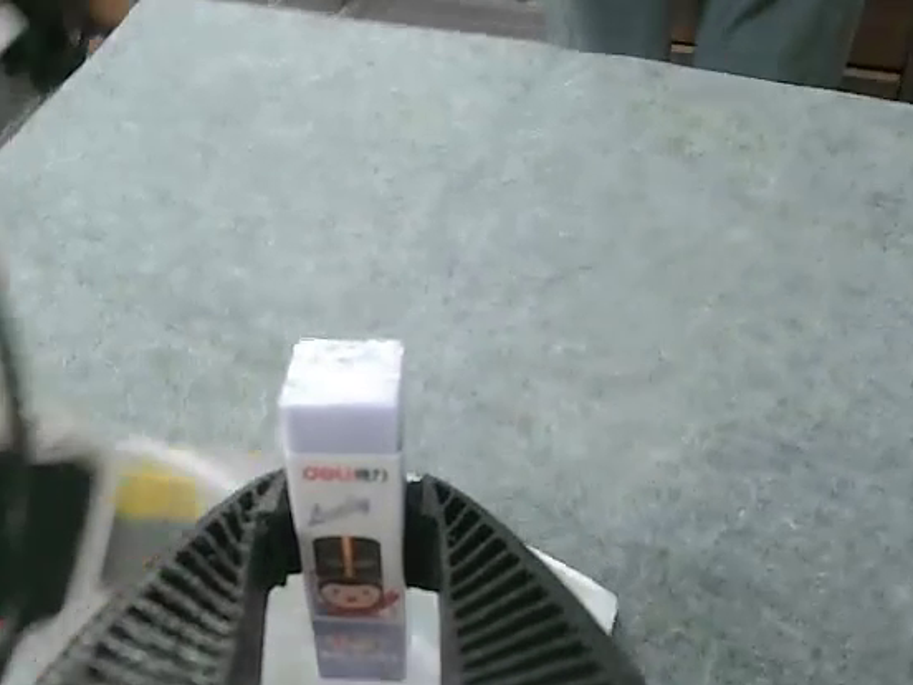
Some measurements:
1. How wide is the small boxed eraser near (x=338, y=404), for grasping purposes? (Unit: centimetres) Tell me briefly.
The width across the small boxed eraser near (x=338, y=404) works out to 1.9 centimetres.
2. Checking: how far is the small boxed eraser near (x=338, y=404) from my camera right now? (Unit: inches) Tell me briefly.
The small boxed eraser near (x=338, y=404) appears at a camera distance of 4.5 inches.
